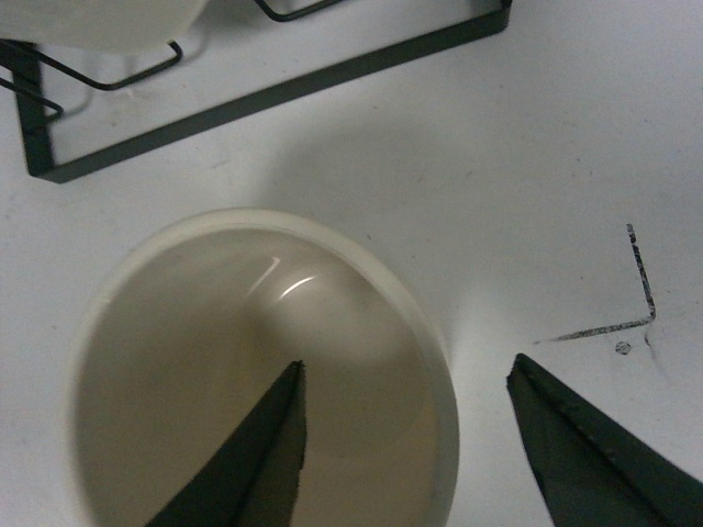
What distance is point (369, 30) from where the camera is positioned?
180 millimetres

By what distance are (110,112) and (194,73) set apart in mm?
47

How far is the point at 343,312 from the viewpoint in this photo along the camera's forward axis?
0.578ft

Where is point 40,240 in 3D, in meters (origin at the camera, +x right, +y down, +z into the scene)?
(-0.157, -0.014, 0.218)

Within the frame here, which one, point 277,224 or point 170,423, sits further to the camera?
point 170,423

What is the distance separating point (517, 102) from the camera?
16.9 centimetres

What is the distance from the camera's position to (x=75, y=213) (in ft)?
0.702

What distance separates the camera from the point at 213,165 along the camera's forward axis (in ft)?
0.648

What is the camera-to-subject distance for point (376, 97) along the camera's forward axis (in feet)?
0.597

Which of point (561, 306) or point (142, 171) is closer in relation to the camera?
point (561, 306)

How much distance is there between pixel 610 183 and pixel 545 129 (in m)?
0.031

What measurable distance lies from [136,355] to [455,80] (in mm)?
152

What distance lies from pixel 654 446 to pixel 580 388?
30mm

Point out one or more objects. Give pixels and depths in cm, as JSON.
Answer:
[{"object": "cup", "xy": [236, 329], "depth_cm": 16.6}]

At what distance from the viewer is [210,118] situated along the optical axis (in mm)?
194

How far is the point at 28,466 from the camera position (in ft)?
0.700

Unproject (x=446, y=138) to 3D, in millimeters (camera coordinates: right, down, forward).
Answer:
(38, -52, 174)
